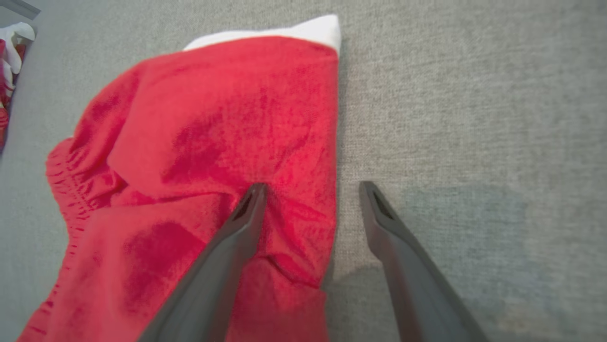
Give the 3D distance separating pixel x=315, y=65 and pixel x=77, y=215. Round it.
5 inches

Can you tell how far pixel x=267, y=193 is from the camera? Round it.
4 inches

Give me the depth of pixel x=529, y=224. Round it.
3 inches

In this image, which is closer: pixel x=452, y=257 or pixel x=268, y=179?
Pixel x=452, y=257

